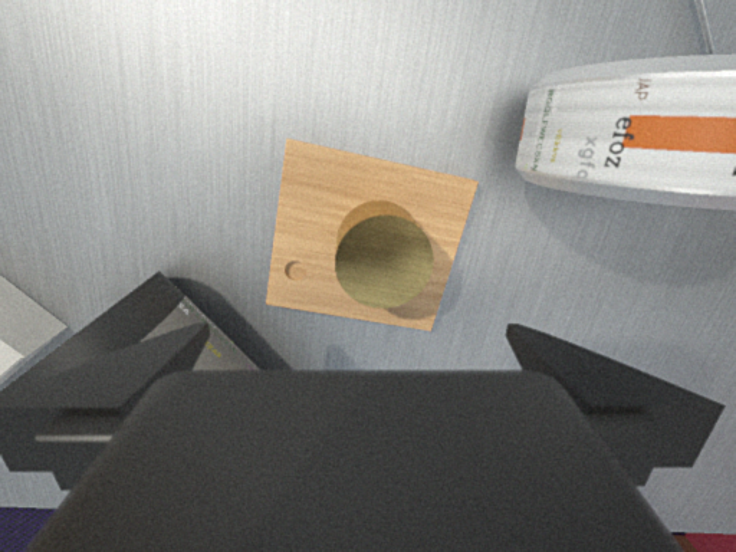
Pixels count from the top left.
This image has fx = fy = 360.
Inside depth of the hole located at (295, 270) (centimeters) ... 0.3
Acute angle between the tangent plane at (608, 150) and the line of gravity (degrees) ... 38
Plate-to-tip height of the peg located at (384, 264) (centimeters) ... 2.9
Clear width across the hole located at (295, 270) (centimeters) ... 1.0
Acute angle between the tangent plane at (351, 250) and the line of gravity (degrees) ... 90
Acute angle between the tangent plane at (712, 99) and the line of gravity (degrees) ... 59
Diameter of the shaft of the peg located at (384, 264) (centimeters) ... 3.9
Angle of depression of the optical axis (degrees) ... 67
